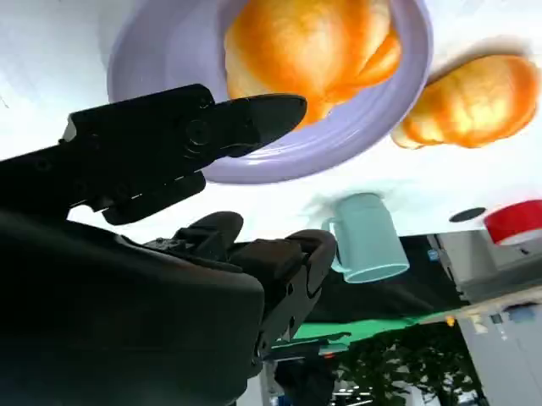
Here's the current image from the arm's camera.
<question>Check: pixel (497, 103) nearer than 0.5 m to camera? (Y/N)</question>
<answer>Y</answer>
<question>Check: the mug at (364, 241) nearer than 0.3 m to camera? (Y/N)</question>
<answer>N</answer>
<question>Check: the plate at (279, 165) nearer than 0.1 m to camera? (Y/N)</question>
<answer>N</answer>
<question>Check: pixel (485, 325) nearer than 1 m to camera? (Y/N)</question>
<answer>N</answer>
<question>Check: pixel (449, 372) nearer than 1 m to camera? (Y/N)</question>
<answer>N</answer>
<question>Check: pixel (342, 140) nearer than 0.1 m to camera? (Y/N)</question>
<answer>N</answer>
